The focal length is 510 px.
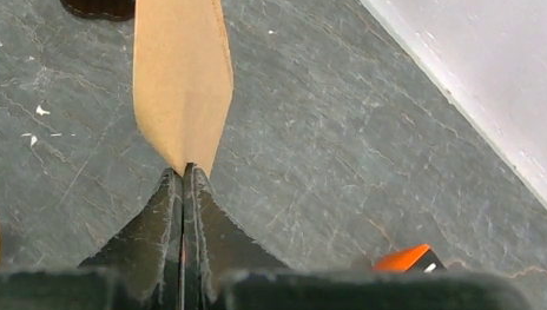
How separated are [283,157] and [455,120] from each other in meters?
0.22

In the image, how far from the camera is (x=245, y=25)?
488mm

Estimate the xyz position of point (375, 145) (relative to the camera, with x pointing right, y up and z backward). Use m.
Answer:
(0.095, 0.010, -0.514)

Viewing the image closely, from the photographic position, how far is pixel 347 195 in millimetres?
481

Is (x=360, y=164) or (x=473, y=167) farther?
(x=473, y=167)

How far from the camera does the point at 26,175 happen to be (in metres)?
0.35

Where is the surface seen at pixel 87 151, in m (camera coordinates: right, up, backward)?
(-0.145, 0.002, -0.382)

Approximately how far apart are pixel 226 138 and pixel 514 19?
0.30m

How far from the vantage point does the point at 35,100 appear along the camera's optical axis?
1.225ft

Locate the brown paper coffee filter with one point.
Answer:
(180, 60)

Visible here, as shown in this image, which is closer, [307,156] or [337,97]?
[307,156]

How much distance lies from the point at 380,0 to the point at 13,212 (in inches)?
17.17

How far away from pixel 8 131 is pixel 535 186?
1.742 feet

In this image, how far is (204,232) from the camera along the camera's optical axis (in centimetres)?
9.5

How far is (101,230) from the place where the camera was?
370 mm

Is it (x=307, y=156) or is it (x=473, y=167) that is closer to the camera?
(x=307, y=156)

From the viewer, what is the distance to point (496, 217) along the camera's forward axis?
0.56 meters

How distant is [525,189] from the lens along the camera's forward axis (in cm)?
58.7
